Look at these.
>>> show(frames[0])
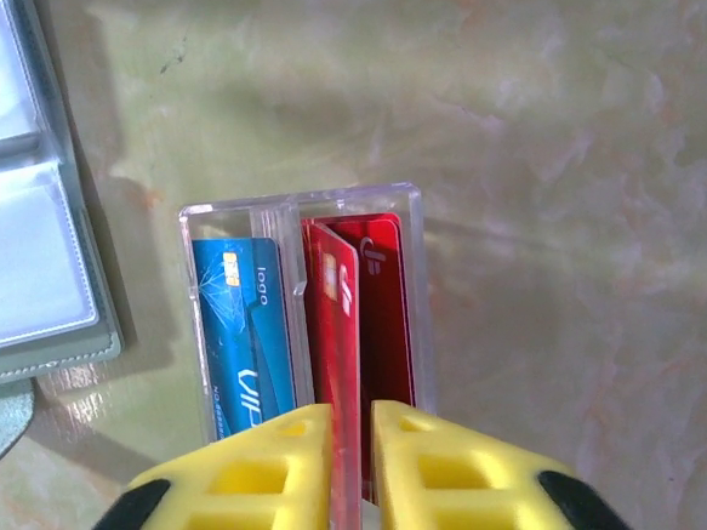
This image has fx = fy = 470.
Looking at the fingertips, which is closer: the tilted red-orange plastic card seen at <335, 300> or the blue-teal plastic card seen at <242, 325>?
That would be the tilted red-orange plastic card.
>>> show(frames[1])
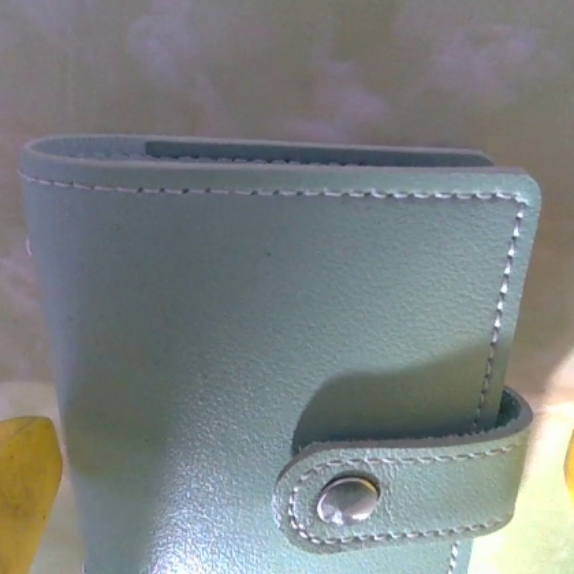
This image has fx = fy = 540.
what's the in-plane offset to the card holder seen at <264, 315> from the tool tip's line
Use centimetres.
Shift 0.6 centimetres left and 3.1 centimetres up.
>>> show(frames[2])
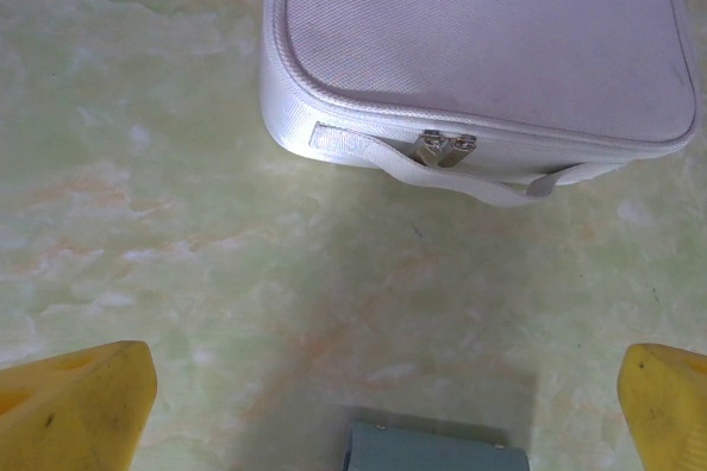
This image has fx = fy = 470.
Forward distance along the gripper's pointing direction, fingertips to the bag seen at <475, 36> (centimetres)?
18.7 centimetres ahead.
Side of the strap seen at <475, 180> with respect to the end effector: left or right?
My answer: right.
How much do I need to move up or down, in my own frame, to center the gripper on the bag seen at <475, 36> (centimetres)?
Shift 2.4 centimetres up to line up.
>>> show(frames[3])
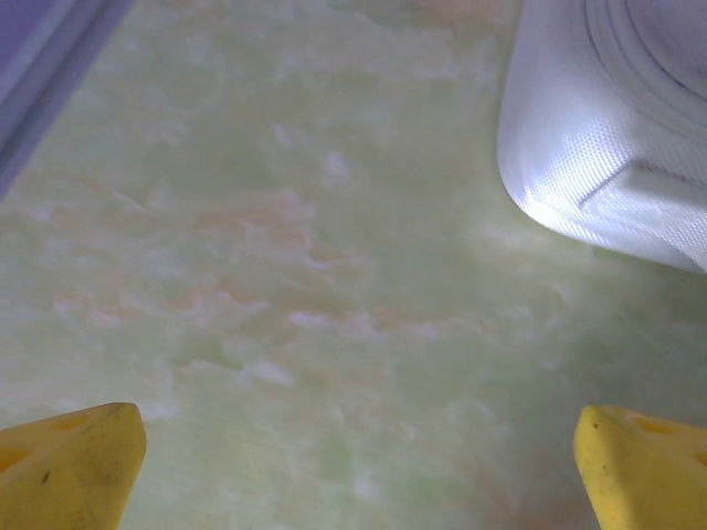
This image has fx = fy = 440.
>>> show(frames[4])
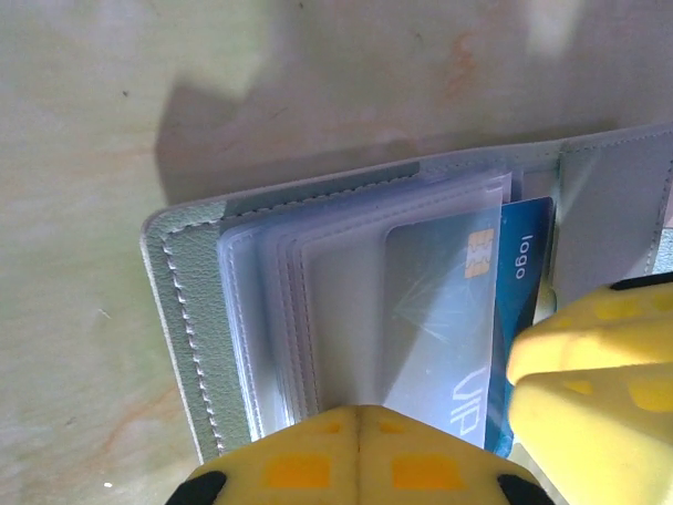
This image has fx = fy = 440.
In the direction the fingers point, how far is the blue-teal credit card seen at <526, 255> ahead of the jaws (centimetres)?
Looks like 3.1 centimetres.
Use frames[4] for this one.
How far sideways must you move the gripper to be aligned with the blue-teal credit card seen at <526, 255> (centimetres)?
Just about 4.3 centimetres right.
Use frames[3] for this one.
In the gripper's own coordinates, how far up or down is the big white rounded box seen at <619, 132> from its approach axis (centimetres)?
4.5 centimetres up in the tool frame.
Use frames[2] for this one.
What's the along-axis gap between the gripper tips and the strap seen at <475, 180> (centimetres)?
15.9 centimetres ahead.
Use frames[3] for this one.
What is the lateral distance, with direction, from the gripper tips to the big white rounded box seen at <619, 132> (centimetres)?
That's 7.5 centimetres right.
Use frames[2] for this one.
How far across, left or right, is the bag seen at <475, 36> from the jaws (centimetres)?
4.6 centimetres right, roughly.
